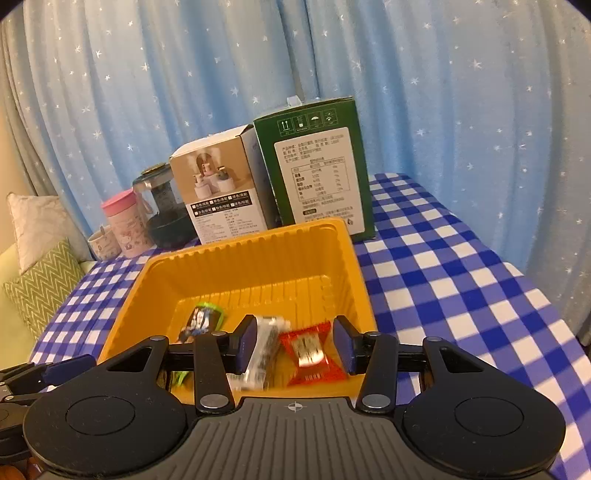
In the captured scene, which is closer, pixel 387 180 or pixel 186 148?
pixel 186 148

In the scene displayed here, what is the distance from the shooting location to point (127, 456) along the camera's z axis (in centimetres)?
3.4

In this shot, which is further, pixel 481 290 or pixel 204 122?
pixel 204 122

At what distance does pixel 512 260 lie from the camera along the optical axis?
0.71 metres

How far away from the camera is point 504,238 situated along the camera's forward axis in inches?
25.78

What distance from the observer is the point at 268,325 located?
276 millimetres

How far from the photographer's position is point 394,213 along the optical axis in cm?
44.4

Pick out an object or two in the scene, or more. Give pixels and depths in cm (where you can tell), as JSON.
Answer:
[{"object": "green pack", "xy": [204, 319], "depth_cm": 30.4}, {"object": "clear pack", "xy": [264, 355]}, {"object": "red packet", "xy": [308, 350], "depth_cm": 23.3}]

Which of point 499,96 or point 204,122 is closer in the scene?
point 499,96

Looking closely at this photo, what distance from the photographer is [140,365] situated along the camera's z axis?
2.93 inches

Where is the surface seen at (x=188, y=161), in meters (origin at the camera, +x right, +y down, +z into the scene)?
(-0.174, -0.153, 0.408)

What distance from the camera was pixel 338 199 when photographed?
36.0 cm

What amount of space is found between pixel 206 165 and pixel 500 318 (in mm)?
455

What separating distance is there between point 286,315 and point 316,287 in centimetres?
5.2

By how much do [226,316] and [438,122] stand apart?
61.8cm

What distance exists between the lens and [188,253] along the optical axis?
0.34 metres

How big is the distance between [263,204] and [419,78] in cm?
46.4

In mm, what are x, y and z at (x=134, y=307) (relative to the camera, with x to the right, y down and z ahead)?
(-195, 63, 291)
